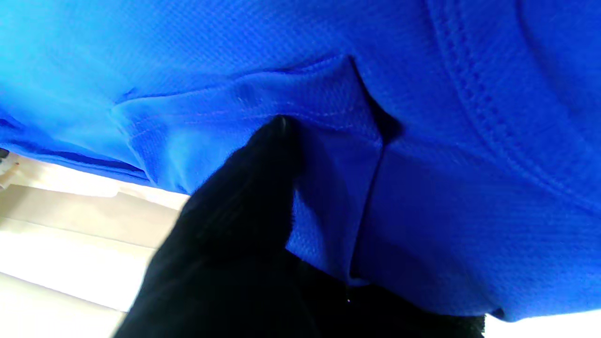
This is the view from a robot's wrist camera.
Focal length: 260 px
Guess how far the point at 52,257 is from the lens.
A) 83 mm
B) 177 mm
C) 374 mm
C) 374 mm

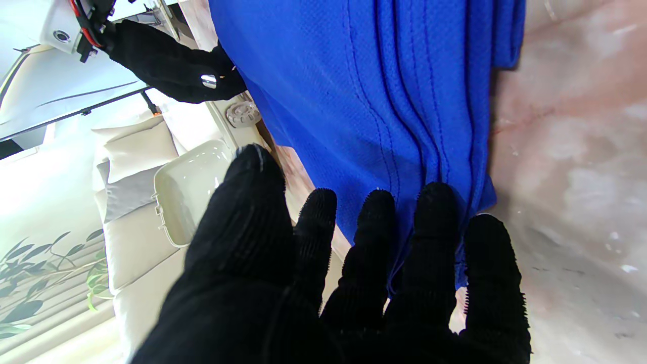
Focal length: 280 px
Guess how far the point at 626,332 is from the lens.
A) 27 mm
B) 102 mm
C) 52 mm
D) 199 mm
B) 102 mm

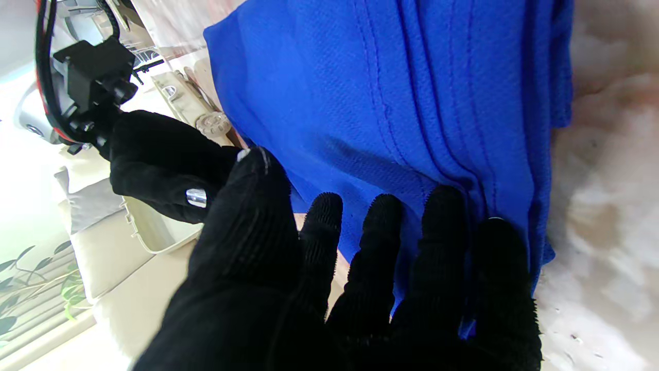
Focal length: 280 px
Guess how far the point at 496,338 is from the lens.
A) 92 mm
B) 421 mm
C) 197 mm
A) 92 mm

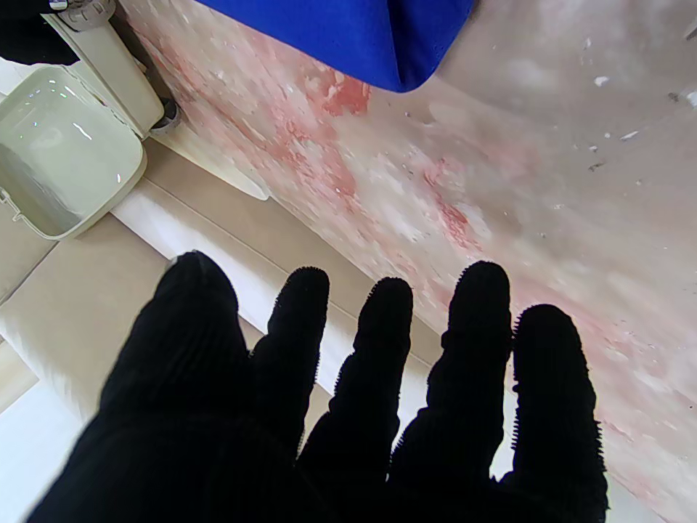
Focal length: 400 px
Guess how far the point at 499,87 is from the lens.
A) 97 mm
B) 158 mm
B) 158 mm

